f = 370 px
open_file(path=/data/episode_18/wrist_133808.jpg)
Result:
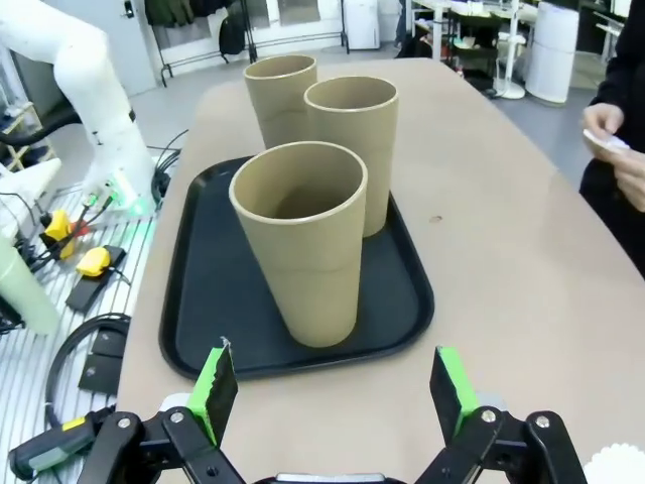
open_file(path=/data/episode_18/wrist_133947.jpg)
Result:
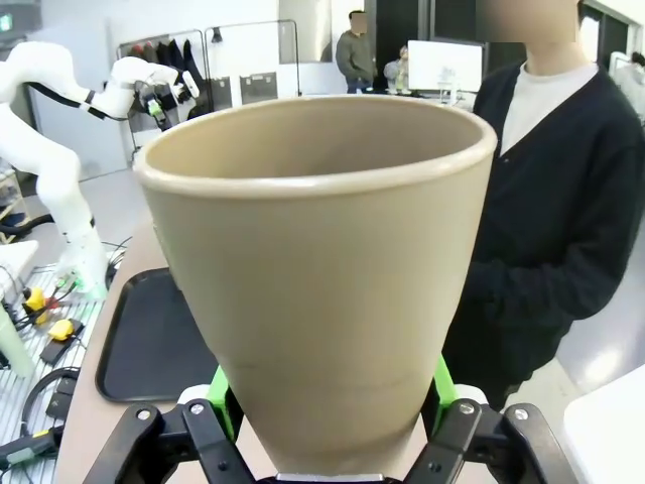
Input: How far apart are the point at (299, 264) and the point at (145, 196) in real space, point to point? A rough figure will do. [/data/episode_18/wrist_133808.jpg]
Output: 25 in
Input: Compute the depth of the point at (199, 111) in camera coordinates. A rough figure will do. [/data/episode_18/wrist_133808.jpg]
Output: Approximately 28 in.
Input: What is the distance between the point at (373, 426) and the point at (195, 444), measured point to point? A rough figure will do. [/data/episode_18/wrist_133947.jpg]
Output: That's roughly 2 in.
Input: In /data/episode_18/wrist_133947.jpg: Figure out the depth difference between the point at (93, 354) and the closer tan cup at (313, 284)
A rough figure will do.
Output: By about 19 in.
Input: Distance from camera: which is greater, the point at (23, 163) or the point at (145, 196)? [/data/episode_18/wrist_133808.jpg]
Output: The point at (23, 163), it's more distant.
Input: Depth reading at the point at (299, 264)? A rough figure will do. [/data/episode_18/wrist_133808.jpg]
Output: It's about 9 in away.
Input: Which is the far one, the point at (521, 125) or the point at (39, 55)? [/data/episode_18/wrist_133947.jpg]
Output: The more distant is the point at (39, 55).
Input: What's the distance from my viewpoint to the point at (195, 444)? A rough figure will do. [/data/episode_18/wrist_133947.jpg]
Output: Depth: 3 in.
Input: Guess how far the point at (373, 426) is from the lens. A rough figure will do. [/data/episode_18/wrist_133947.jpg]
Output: 4 in or so.
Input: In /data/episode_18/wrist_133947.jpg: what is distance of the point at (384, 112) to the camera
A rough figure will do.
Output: It's about 4 in away.
